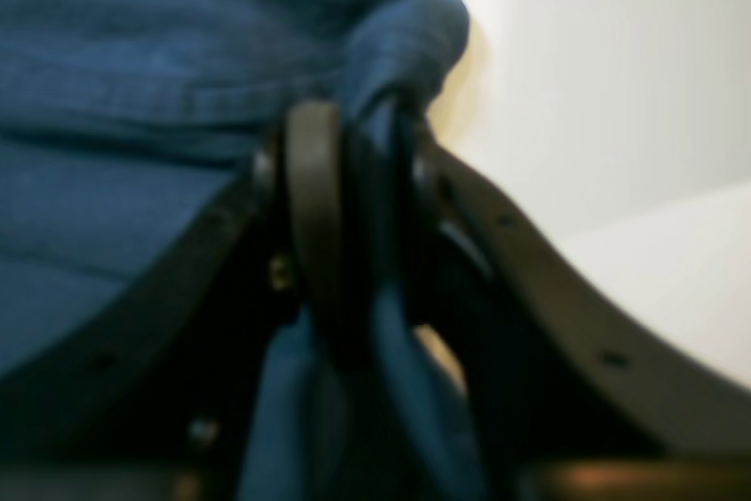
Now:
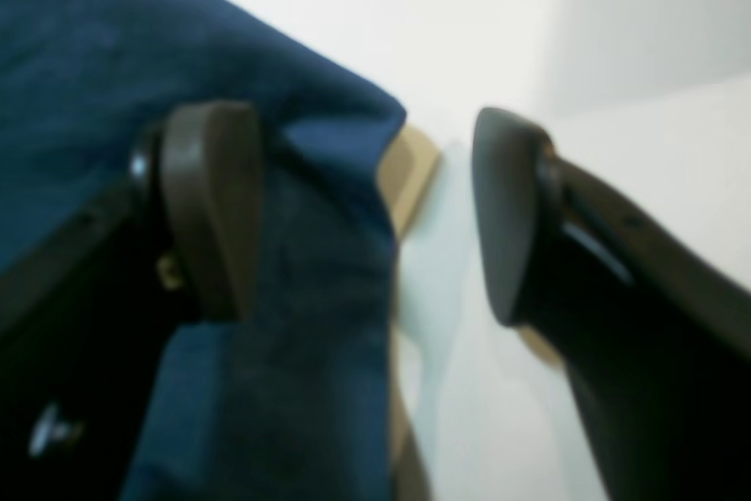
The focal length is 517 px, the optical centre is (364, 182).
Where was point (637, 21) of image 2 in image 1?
[577, 117]
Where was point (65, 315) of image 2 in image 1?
on the gripper
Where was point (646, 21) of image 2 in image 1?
[586, 116]
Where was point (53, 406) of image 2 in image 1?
on the gripper
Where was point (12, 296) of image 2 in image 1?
on the gripper
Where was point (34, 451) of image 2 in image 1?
on the gripper
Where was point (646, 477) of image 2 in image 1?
on the gripper
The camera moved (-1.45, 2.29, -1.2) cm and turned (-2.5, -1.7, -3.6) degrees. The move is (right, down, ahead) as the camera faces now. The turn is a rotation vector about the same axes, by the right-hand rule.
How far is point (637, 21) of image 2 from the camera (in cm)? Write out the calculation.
In image 1: (577, 117)
Lens distortion: small
With the camera's turn undone = (577, 117) rotated by (2.5, 1.7, 3.6) degrees = (601, 107)
Shift in y = 107 − 21 = 86 px
Pixels from centre = 107 − 182 = -75 px
Depth = (focal length × move down − pixels from centre × move ahead) / shift = (517 × 2.29 − (-75) × (-1.2)) / 86 = (1183.93 − 90) / 86 = 1093.93 / 86 = 12.7 cm
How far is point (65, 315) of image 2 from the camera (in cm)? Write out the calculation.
In image 1: it moves with the camera, so can't triangulate
Estimated depth ≈ 6.6 cm
